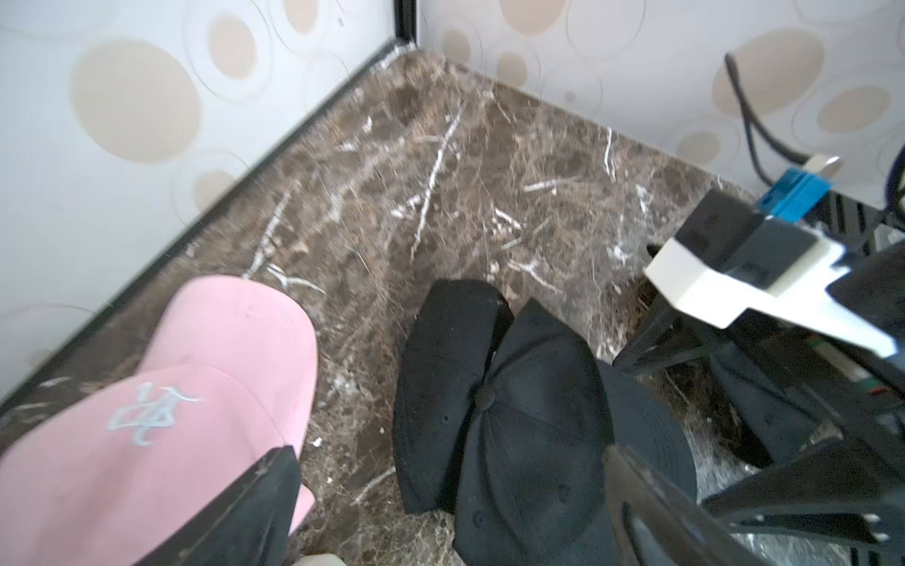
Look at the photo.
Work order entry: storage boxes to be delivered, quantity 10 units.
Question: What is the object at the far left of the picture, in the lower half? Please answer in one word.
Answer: Cap

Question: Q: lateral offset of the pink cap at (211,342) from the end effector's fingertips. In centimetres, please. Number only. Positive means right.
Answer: -20.2

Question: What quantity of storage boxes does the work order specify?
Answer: The work order specifies 10 units.

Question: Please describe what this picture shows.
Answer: The picture shows a pink cap and a black cap lying on a brown marble-patterned surface beside walls with a circle pattern, with black gripper parts and another black mechanical device with a white part in view.

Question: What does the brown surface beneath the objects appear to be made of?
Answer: Marble or a marble-patterned material

